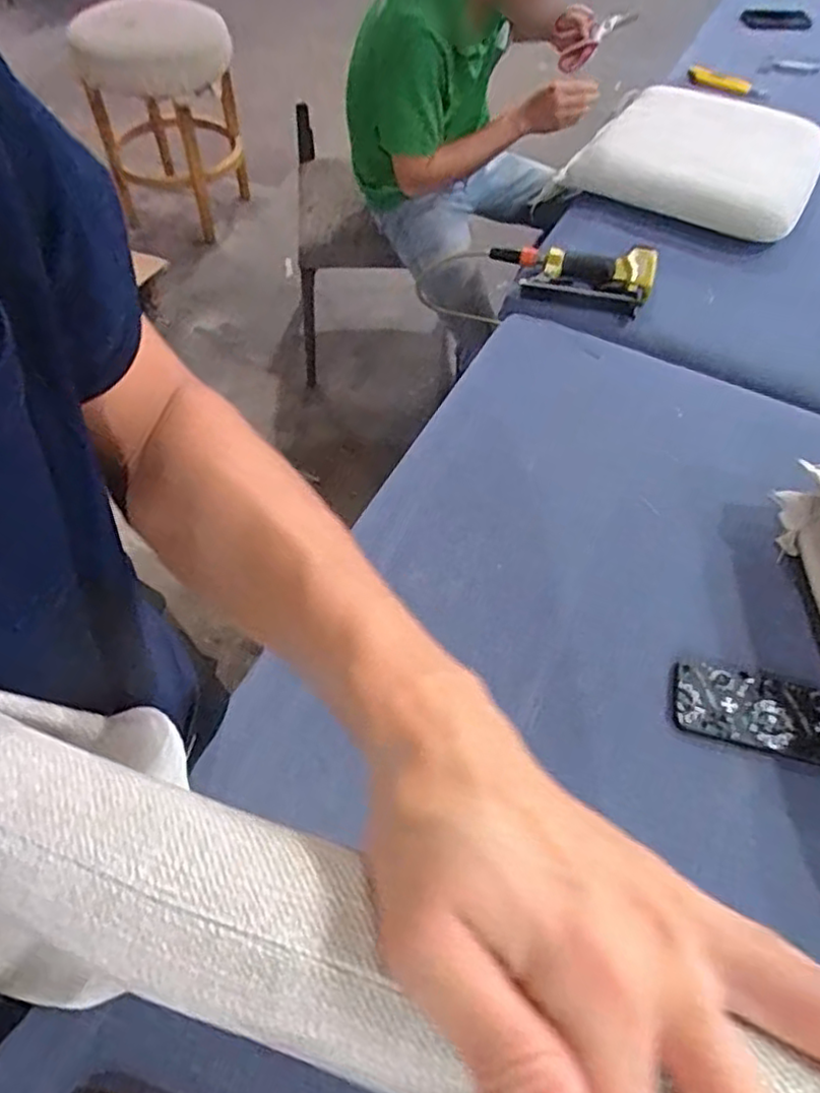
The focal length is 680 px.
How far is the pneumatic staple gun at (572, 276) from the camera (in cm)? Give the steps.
Edge pixels: (489, 257), (658, 257)
Physical size: about 26.5 cm
Size in the image = 658 - 489 = 169 px
Distance = focal length * physical size / size in the image = 680 * 26.5 / 169 = 106.6 cm
